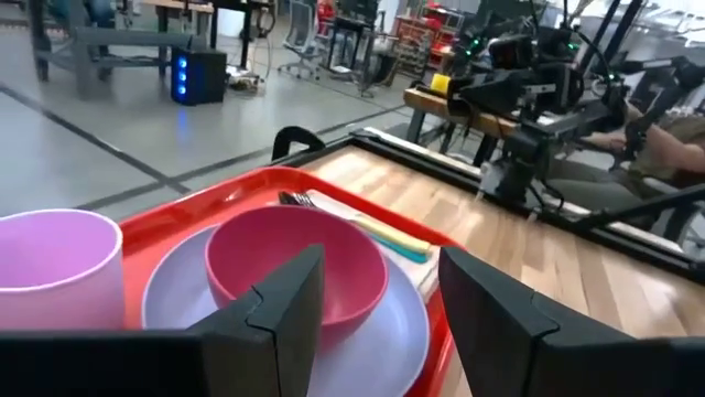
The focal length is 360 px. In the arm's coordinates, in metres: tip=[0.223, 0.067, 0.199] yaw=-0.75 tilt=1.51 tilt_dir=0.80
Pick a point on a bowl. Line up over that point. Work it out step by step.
Bowl: at (260, 238)
Going straight down, the gripper lands: below the image
Error right in the image ~ -0.071 m
Error up in the image ~ 0.203 m
Image right, in the arm's axes = (cos(yaw), sin(yaw)) = (cos(-0.75), sin(-0.75)) = (0.732, -0.682)
Image up, in the arm's axes = (-sin(yaw), cos(yaw)) = (0.682, 0.732)
Move = error right * image right + error up * image up = -0.071 * (0.732, -0.682) + 0.203 * (0.682, 0.732) = (0.086, 0.197) m
Goal = tip + move = (0.223, 0.067) + (0.086, 0.197) = (0.309, 0.264) m
Distance to move = sqrt(0.086**2 + 0.197**2) = 0.215 m
Lined up before the move (within 0.02 m)? 0.215 >= 0.02, so no
